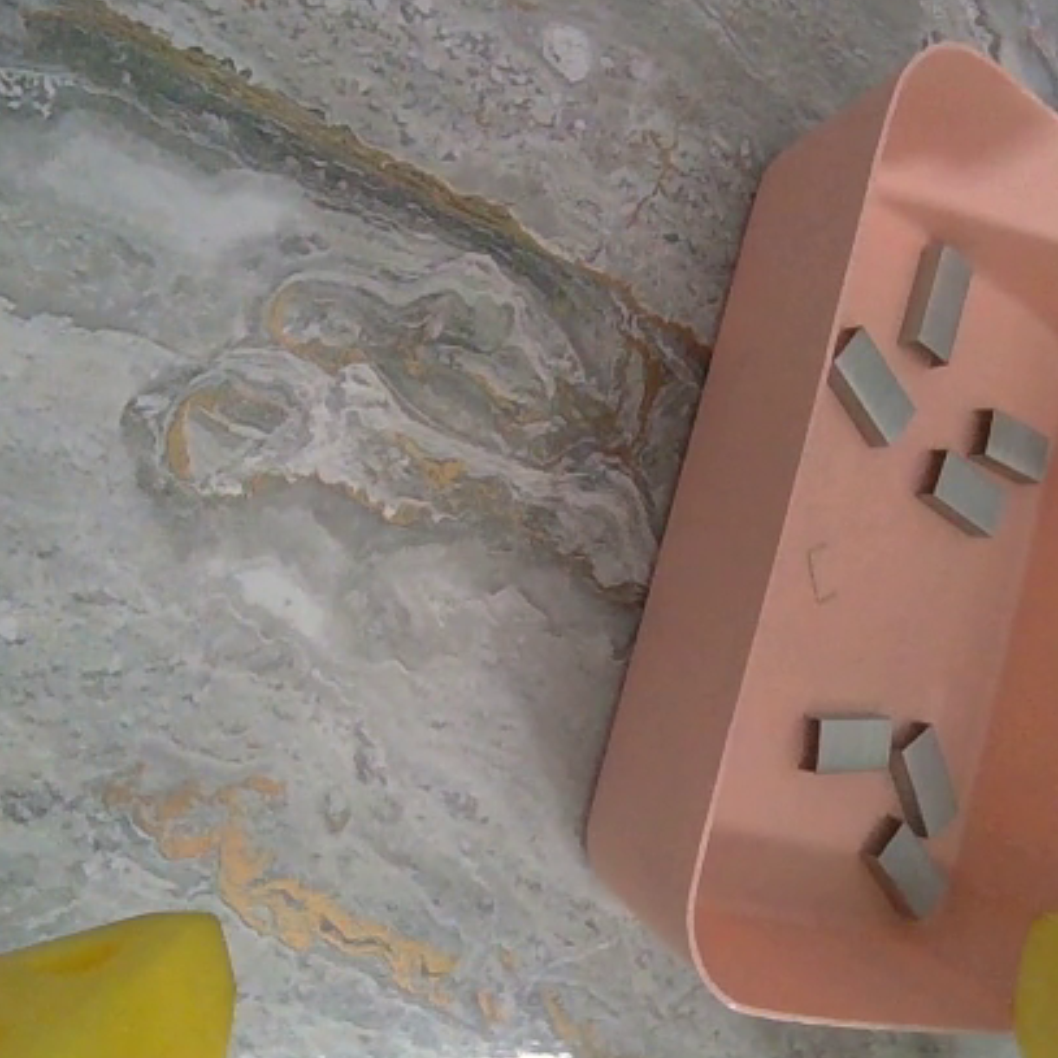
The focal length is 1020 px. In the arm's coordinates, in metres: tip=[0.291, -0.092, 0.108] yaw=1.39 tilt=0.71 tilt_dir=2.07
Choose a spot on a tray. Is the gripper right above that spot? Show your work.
Tray: at (752, 458)
Where the gripper would land: (311, 784)
Gap right in the image ≈ 0.071 m
Gap up in the image ≈ 0.057 m
Image right, in the arm's axes = (cos(yaw), sin(yaw)) = (cos(1.39), sin(1.39)) = (0.180, 0.984)
Image up, in the arm's axes = (-sin(yaw), cos(yaw)) = (-0.984, 0.180)
Move = gap right · image right + gap up · image up = 0.071 · (0.180, 0.984) + 0.057 · (-0.984, 0.180) = (-0.043, 0.080) m
Target = tip + move = (0.291, -0.092) + (-0.043, 0.080) = (0.248, -0.012) m
Distance to move = √((-0.043)² + 0.080²) = 0.091 m
Lined up (within 0.02 m)? 0.091 ≥ 0.02, so no
